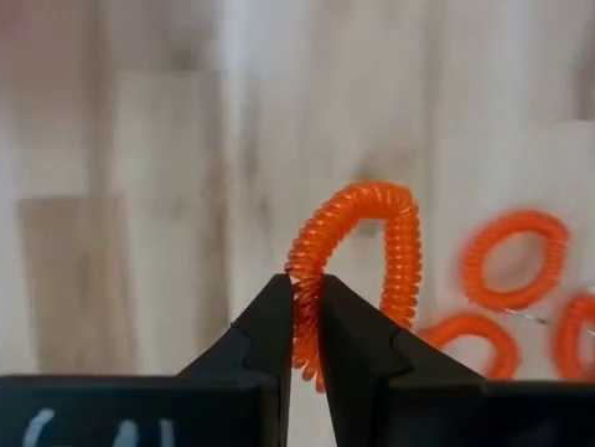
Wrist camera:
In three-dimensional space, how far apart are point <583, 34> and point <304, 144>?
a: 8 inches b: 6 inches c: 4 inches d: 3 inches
b
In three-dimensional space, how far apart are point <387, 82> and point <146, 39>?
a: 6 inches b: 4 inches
b
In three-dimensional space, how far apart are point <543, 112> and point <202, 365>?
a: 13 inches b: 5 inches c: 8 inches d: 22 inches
c
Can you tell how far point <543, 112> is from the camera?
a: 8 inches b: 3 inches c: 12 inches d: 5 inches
a
